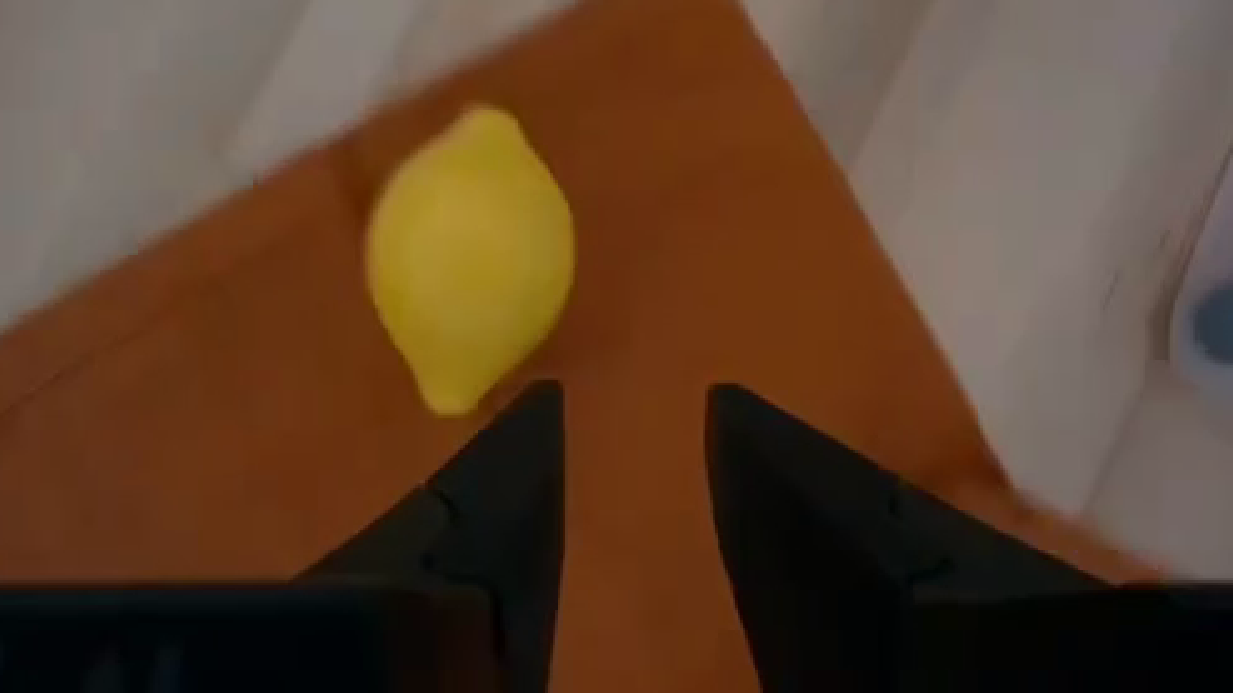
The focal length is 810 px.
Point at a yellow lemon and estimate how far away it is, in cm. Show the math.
Location: (471, 291)
Edges: (405, 160), (530, 353)
Apparent size = sqrt((530 - 405)^2 + (353 - 160)^2) = 230 px
Real size: about 4.6 cm
Distance from the camera = focal length * real size / apparent size = 810 * 4.6 / 230 = 16.2 cm
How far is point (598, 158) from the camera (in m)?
0.197
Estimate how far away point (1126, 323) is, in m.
0.238
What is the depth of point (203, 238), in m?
0.178
